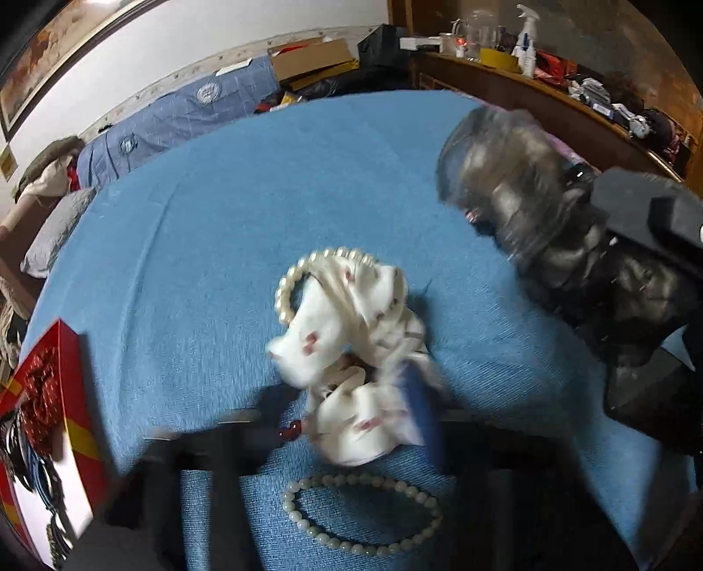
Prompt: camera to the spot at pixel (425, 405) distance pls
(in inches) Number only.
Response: 3.3

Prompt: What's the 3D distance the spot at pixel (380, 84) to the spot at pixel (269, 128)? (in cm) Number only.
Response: 95.7

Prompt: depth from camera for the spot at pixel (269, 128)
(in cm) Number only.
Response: 36.0

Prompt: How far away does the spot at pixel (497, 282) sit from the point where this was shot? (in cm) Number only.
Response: 16.0

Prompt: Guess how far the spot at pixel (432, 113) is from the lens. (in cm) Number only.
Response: 35.1

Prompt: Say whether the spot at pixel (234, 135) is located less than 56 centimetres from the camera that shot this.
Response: yes

